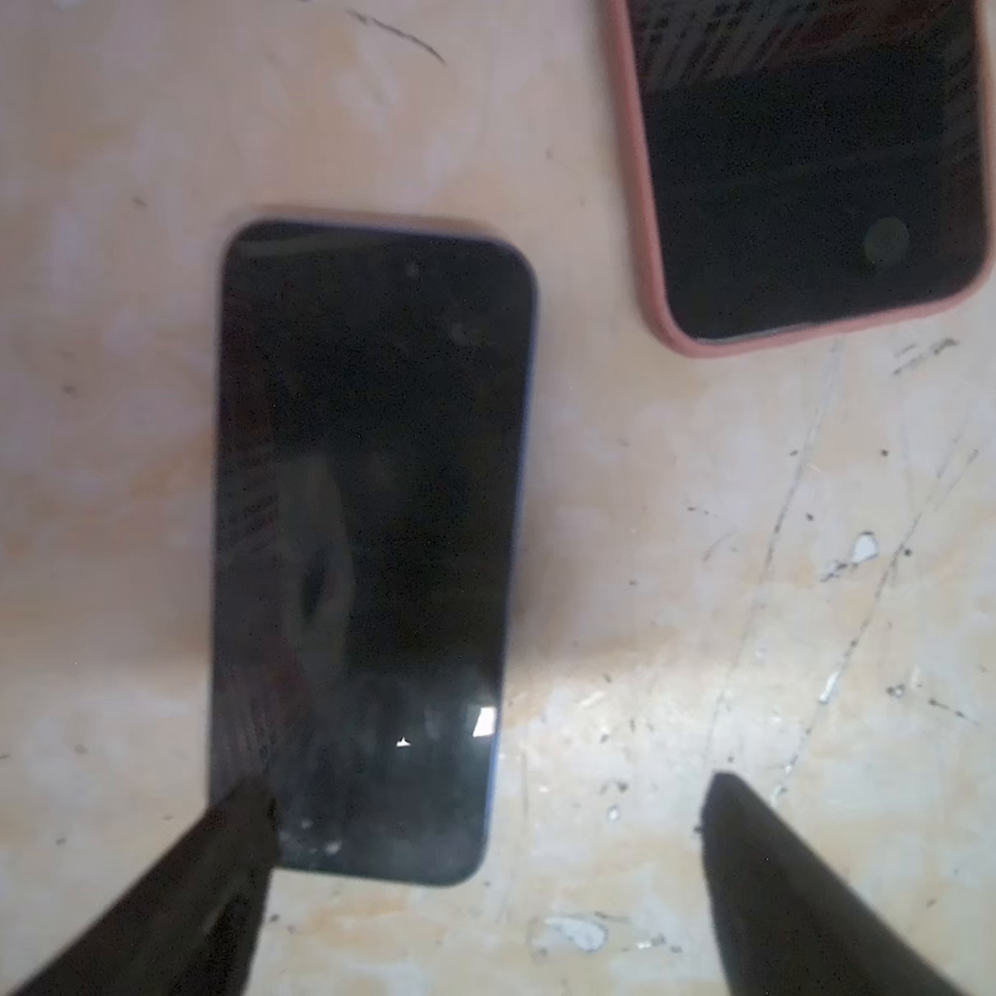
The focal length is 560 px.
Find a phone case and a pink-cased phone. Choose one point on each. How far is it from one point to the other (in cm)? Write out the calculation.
Phone case: at (637, 150), depth ≈ 11.8 cm
Pink-cased phone: at (776, 95), depth ≈ 11.6 cm
Offset across the image ≈ 3.0 cm
Depth offset = 11.8 - 11.6 = 0.2 cm
Distance = √(offset across the image² + depth offset²) = √(3.0² + 0.2²) = 3.0 cm
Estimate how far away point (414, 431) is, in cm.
12.9
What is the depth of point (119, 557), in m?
0.141
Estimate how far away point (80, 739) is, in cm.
14.7
